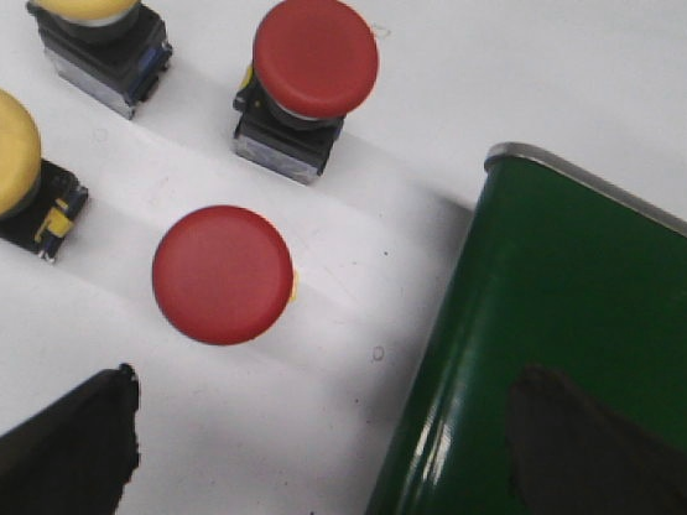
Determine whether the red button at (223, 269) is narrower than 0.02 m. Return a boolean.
False
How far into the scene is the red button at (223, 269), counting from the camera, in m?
Approximately 0.165 m.
